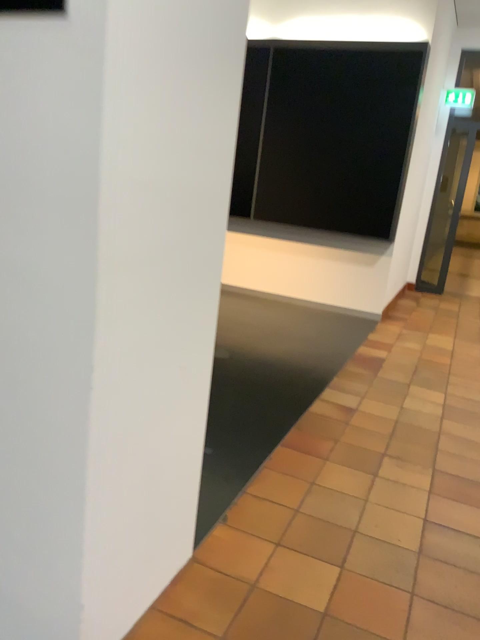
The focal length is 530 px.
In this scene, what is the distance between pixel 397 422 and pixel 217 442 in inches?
44.6

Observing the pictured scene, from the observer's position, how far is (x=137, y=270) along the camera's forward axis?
1.24m

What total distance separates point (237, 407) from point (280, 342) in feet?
4.23

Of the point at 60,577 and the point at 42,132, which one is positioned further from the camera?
the point at 60,577

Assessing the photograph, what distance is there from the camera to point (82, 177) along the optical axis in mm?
1048

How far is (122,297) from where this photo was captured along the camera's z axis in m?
1.20

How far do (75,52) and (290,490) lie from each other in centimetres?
192

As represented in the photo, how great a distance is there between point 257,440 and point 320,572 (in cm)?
96

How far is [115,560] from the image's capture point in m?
1.42

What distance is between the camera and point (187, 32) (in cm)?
122

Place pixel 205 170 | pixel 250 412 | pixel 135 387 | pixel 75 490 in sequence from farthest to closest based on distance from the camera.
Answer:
pixel 250 412, pixel 205 170, pixel 135 387, pixel 75 490

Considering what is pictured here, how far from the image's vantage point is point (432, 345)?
4.74 metres

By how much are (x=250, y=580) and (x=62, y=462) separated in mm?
918

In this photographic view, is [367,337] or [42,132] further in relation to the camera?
[367,337]

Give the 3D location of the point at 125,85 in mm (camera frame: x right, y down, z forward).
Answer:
(-229, -457, 1066)

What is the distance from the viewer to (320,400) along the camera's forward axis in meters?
3.34

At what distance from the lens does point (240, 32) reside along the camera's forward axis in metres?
1.41

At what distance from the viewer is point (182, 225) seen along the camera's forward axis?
1.40 metres

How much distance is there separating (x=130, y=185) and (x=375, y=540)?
167 centimetres

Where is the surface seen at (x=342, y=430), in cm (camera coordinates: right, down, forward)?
(58, 65, 296)

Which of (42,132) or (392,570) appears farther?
(392,570)

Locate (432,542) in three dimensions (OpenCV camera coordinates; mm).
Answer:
(762, 905, 2096)

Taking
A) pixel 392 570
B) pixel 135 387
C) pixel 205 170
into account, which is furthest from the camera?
pixel 392 570
